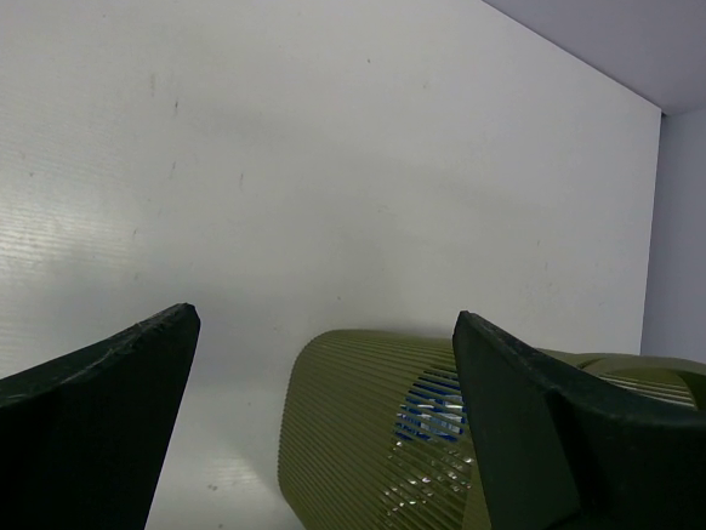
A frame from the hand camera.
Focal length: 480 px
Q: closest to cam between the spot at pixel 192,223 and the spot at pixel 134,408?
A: spot at pixel 134,408
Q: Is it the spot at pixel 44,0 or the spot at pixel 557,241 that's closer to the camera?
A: spot at pixel 44,0
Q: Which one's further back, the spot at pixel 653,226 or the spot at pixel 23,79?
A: spot at pixel 653,226
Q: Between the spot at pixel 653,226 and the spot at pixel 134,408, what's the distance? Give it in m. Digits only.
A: 0.974
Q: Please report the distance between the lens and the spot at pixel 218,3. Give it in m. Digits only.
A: 0.449
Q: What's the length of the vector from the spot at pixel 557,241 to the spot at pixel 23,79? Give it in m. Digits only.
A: 0.663
